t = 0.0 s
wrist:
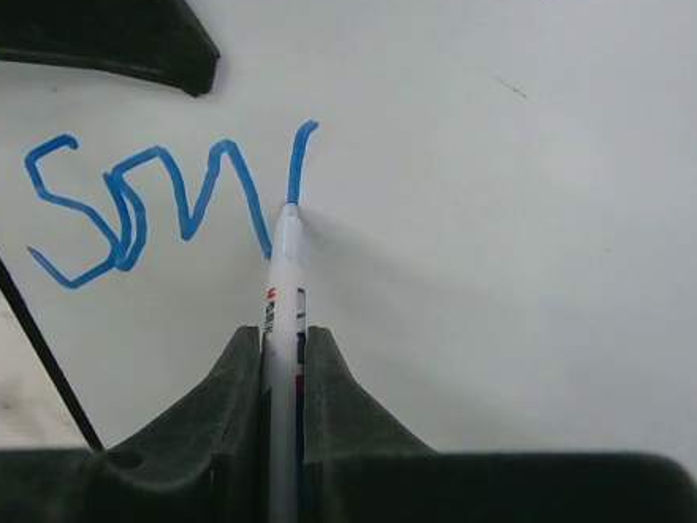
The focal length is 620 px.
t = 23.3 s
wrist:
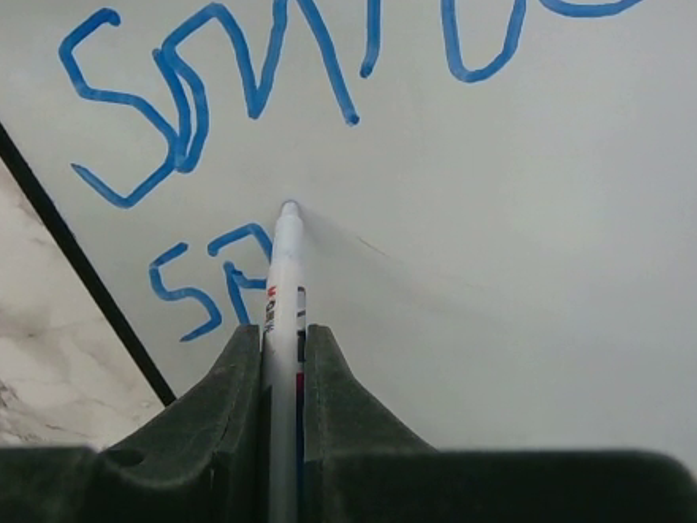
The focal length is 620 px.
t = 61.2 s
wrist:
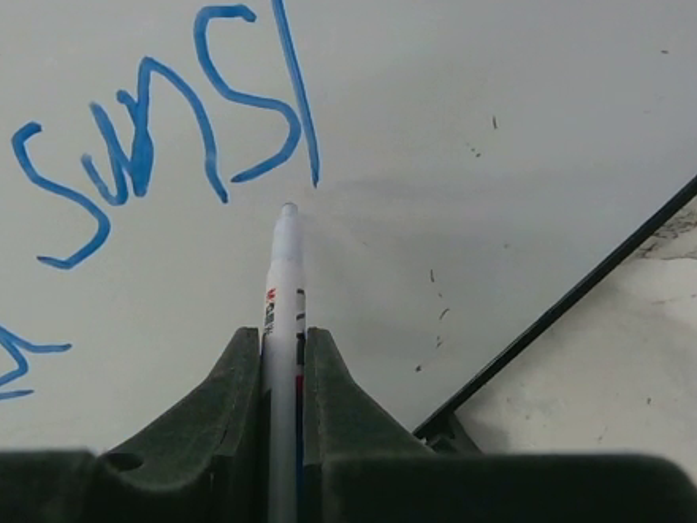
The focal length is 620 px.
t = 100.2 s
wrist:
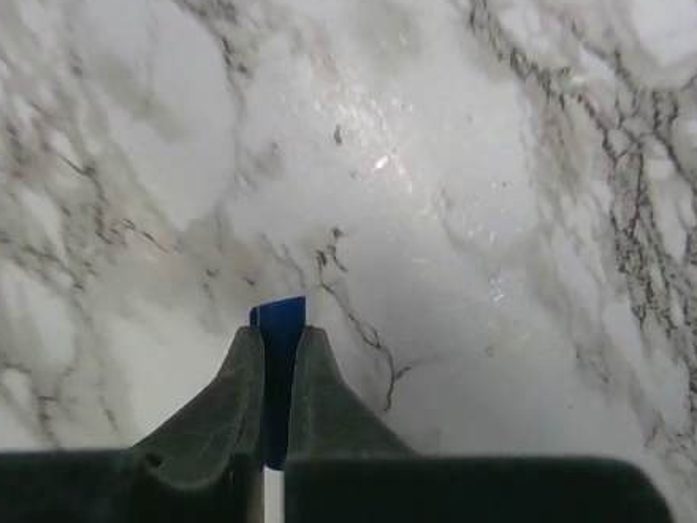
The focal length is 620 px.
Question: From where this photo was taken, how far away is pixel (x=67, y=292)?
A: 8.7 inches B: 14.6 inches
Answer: A: 8.7 inches

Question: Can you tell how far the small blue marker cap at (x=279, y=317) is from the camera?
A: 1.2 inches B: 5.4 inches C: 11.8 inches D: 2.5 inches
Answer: B: 5.4 inches

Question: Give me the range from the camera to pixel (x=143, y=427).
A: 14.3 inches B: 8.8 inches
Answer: B: 8.8 inches

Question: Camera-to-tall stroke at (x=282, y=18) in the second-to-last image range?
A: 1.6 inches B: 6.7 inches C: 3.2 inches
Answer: B: 6.7 inches

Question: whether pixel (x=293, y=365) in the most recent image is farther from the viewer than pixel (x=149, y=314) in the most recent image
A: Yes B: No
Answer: B: No

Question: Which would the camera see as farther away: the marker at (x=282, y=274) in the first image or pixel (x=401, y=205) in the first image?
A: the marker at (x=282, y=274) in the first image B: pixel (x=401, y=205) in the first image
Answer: B: pixel (x=401, y=205) in the first image

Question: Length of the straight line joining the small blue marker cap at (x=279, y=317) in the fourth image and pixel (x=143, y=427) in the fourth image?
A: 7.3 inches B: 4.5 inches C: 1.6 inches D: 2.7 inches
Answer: B: 4.5 inches

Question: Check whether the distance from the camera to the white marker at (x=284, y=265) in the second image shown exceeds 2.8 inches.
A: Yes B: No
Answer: A: Yes

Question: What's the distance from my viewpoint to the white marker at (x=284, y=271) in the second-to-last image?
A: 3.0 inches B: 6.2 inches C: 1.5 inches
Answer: B: 6.2 inches

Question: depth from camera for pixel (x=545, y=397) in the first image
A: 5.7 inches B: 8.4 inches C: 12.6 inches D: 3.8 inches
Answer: B: 8.4 inches

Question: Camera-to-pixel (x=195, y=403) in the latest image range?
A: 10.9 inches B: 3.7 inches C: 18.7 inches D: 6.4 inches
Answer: B: 3.7 inches

